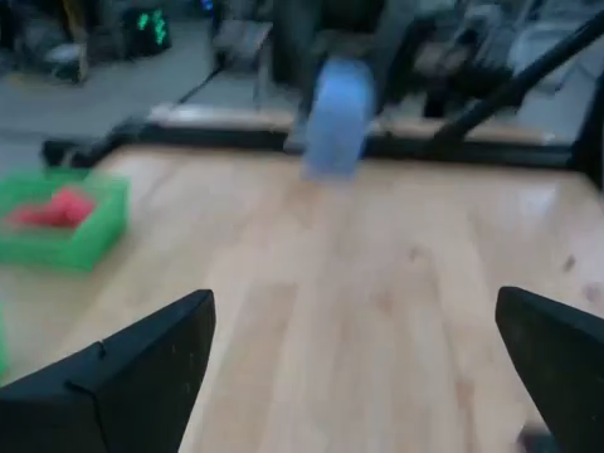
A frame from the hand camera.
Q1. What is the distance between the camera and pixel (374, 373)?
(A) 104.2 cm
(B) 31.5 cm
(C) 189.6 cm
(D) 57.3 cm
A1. (B)

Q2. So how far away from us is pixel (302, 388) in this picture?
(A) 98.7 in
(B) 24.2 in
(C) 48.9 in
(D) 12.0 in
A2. (D)

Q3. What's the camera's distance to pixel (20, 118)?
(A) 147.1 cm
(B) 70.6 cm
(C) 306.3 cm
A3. (C)

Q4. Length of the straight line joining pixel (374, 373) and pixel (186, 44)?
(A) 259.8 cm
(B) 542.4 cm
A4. (B)

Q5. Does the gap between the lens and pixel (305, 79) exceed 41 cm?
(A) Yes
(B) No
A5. (B)

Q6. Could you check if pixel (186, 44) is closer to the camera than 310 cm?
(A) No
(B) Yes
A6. (A)

